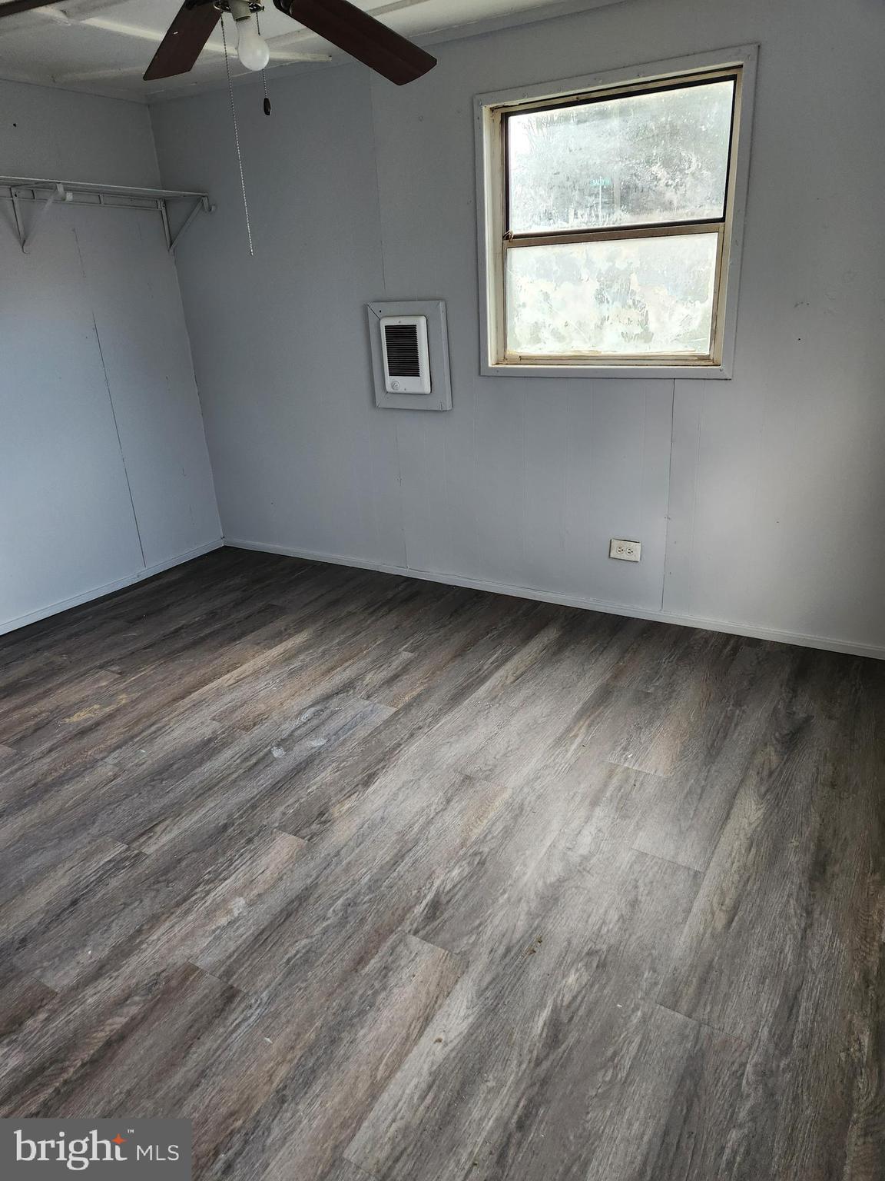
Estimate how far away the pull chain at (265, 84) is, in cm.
159.9
